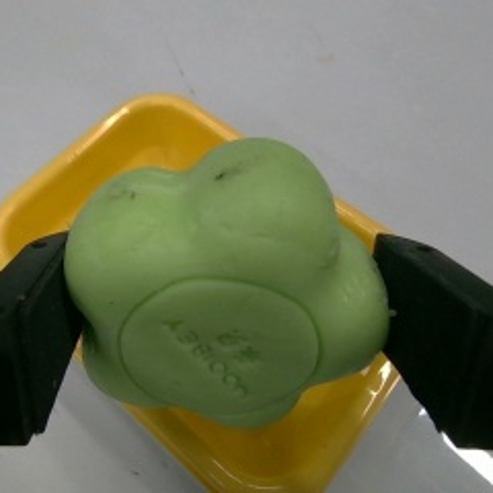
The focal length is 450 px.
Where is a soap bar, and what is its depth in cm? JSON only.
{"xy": [226, 292], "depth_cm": 7.2}
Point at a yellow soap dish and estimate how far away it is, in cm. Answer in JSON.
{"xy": [284, 457], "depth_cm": 12.2}
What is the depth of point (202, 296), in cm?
7.3
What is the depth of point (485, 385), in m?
0.068
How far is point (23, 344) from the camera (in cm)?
6.7
